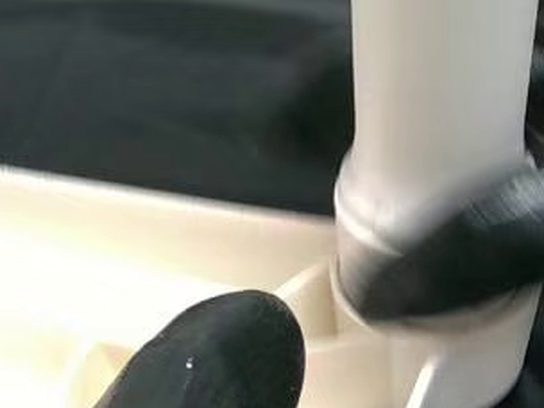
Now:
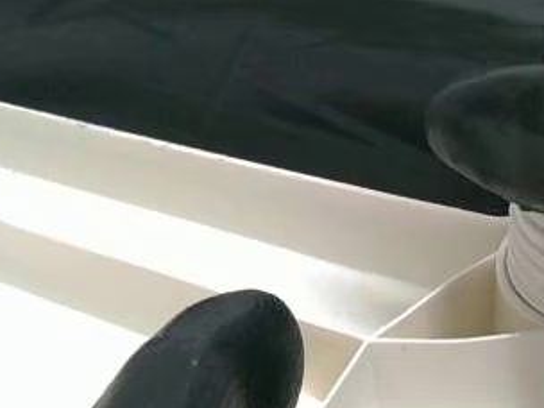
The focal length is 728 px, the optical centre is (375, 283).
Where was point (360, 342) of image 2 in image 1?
hidden
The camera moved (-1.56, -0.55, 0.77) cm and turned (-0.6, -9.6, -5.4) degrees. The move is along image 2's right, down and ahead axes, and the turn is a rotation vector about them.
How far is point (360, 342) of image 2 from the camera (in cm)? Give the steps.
In image 1: hidden, so can't triangulate
Depth by eye ≈ 19.5 cm
